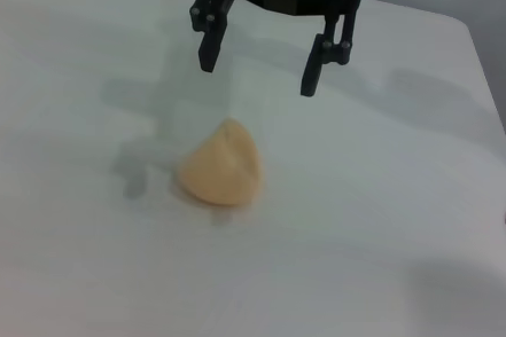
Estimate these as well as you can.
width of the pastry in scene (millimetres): 55
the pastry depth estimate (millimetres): 463
